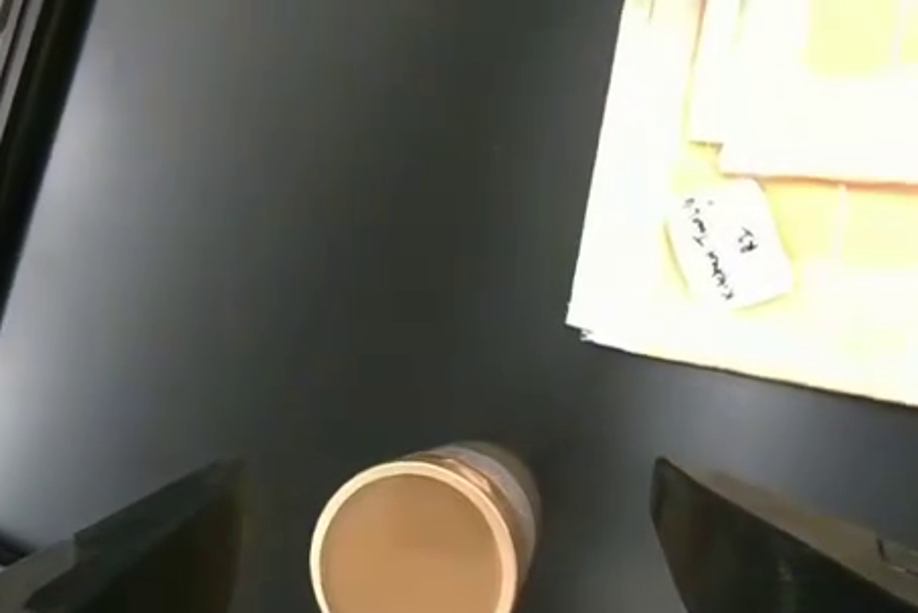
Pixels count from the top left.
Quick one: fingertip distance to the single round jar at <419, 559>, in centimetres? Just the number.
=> 8
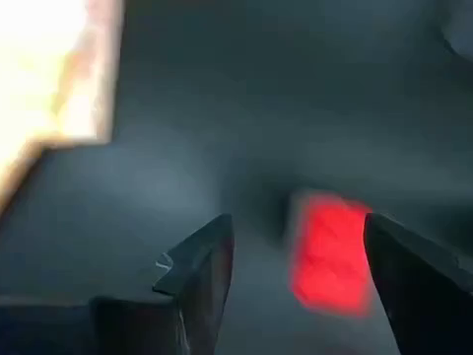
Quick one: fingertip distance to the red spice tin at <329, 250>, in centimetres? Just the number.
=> 10
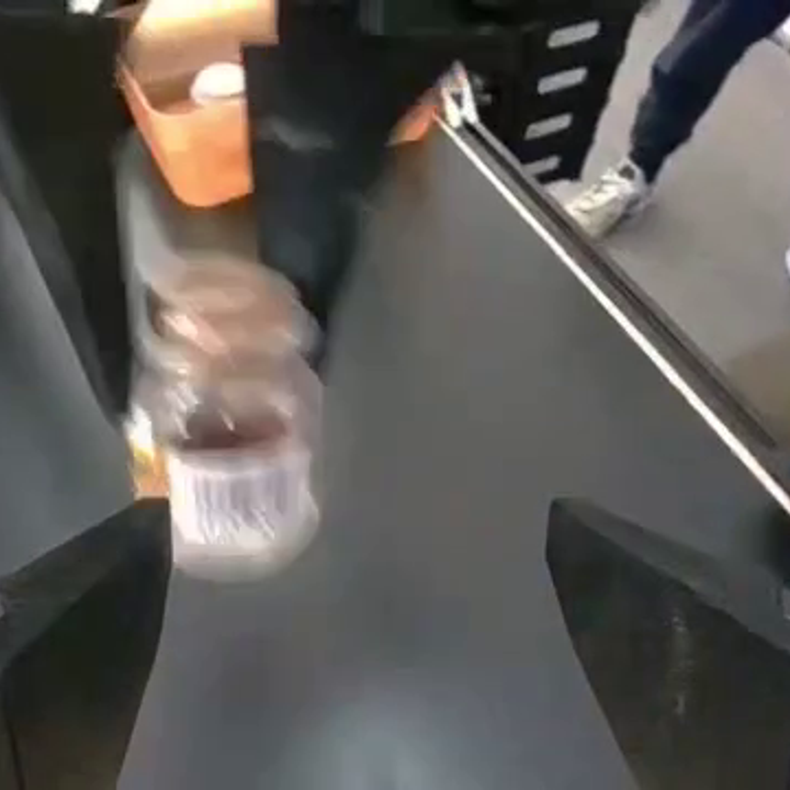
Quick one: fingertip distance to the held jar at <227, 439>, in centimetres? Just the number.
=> 4
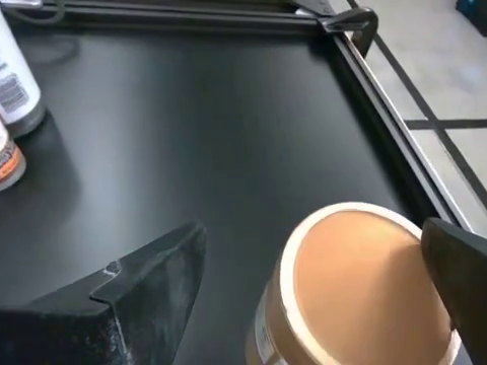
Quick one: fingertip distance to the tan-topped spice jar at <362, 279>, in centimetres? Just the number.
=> 2
